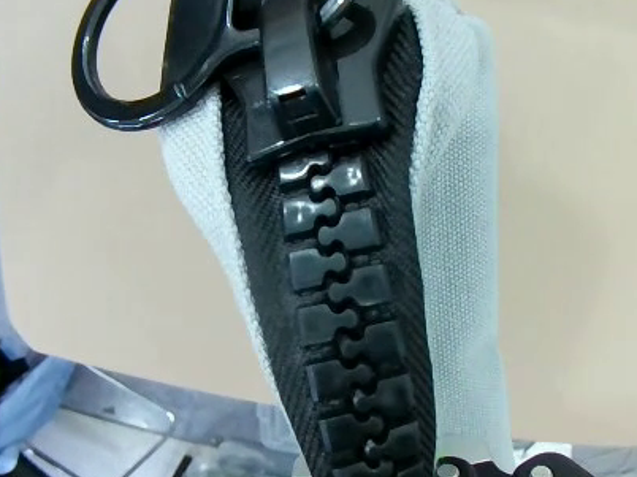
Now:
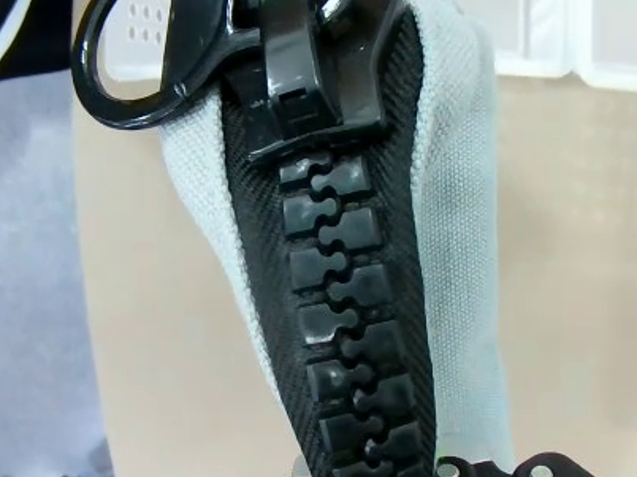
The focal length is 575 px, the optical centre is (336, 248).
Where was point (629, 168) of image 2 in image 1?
out of view
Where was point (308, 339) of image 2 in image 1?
moved
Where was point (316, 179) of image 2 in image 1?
moved
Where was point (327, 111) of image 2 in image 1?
on the gripper
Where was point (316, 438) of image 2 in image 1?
on the gripper
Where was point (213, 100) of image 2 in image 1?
moved
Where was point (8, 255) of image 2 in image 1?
out of view
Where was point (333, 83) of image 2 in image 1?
on the gripper
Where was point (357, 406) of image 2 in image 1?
on the gripper
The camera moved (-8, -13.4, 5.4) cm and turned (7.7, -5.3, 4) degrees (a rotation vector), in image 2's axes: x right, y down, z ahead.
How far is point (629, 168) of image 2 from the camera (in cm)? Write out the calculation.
Match in image 1: out of view, so can't triangulate
Depth by eye ≈ 28.5 cm
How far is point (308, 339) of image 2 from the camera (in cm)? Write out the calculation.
Match in image 1: it moved, so can't triangulate
Depth by eye ≈ 8.1 cm
